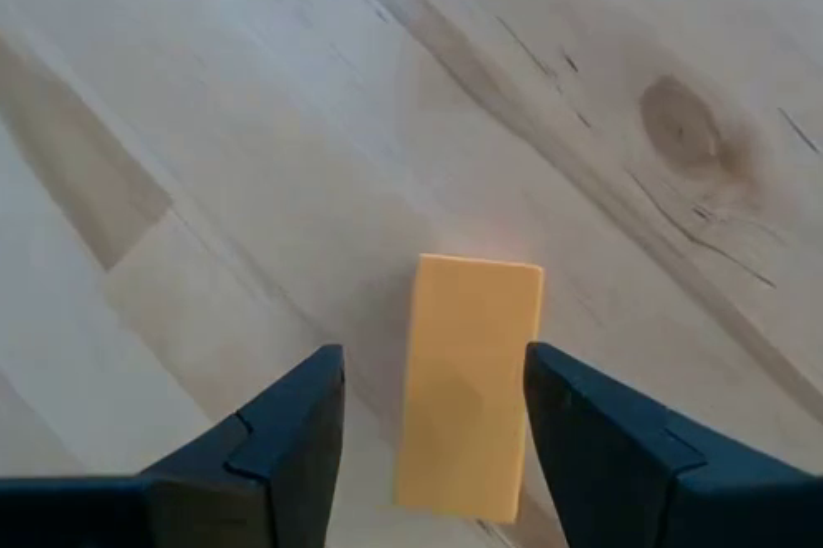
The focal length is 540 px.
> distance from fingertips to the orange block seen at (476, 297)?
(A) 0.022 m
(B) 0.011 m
A
